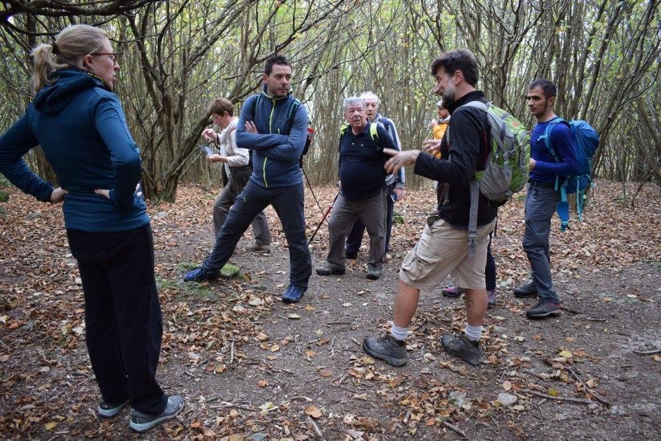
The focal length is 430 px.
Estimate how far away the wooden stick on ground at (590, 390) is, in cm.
285.3
